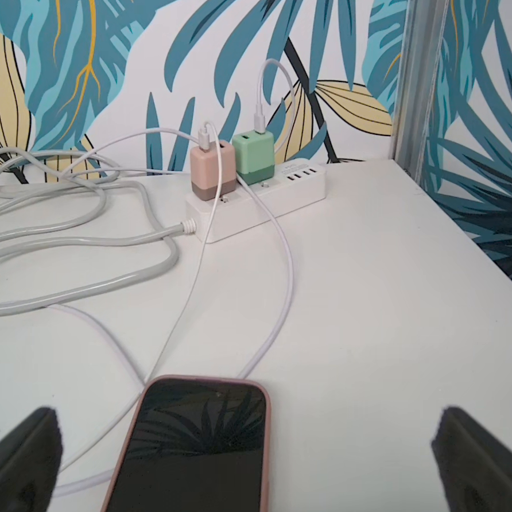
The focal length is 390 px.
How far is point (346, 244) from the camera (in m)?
0.364
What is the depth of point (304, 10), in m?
0.480
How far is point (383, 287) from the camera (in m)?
0.314
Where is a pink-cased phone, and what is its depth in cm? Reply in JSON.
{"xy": [198, 462], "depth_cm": 19.8}
